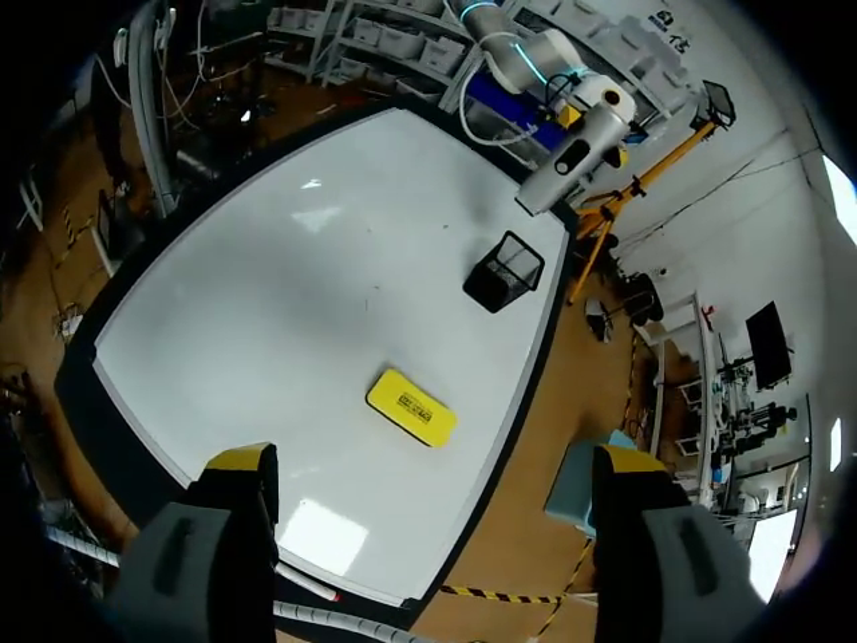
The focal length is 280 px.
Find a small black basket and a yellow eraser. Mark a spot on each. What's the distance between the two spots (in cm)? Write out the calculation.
Small black basket: pixel (506, 273), depth ≈ 37.7 cm
Yellow eraser: pixel (394, 395), depth ≈ 32.4 cm
Difference across the image ≈ 21.3 cm
Depth difference = 37.7 - 32.4 = 5.3 cm
Straight-line distance = √(difference across the image² + depth difference²) = √(21.3² + 5.3²) = 21.9 cm
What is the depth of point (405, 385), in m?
0.33
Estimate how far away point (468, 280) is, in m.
0.46
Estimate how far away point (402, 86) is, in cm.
146.7
